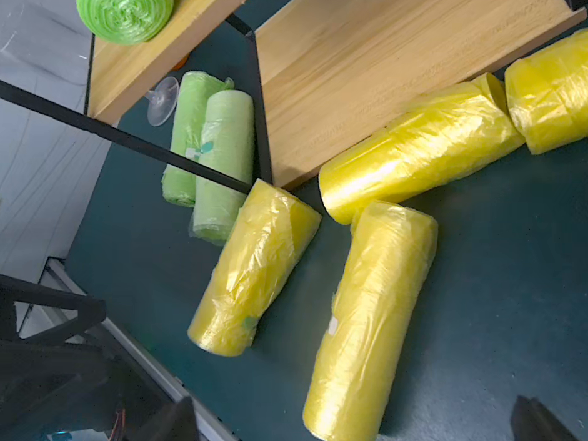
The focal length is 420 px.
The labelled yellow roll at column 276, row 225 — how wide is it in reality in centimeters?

5.6

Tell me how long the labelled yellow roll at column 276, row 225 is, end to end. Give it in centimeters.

13.9

